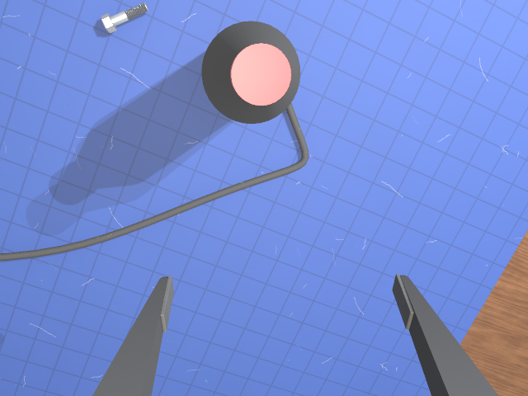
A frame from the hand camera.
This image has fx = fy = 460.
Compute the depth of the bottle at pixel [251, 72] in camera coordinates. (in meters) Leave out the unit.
0.228
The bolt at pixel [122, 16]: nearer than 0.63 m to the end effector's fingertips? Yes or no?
yes
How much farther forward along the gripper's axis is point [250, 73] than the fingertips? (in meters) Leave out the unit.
0.123
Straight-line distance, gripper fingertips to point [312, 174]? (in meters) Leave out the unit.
0.308
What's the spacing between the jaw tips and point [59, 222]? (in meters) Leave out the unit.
0.347
